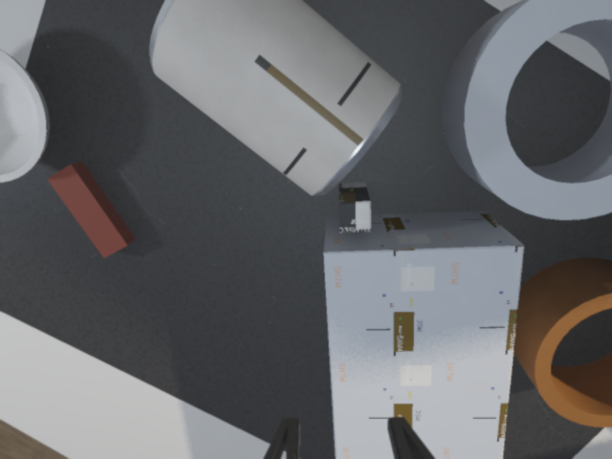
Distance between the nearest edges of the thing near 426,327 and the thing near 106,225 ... 135 mm
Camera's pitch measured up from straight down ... 19°
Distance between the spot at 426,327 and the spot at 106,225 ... 213 mm
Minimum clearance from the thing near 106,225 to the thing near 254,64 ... 94 mm
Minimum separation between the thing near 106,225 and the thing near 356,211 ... 145 mm
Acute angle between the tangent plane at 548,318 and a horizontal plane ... 90°
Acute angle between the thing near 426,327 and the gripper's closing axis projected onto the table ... 87°
